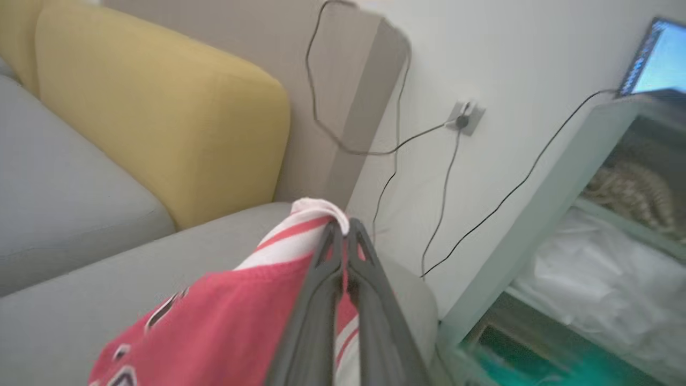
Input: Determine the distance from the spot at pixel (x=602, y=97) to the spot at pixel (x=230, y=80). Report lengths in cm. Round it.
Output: It's about 92 centimeters.
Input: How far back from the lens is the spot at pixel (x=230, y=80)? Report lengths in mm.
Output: Close to 583 millimeters.
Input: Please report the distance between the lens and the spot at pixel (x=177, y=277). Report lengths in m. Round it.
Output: Approximately 0.40 meters.
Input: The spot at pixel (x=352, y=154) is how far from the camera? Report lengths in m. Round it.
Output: 0.85 meters from the camera.
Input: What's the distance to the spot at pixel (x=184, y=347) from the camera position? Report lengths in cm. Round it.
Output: The camera is 10 centimeters from the spot at pixel (x=184, y=347).
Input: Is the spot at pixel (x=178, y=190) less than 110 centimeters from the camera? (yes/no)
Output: yes
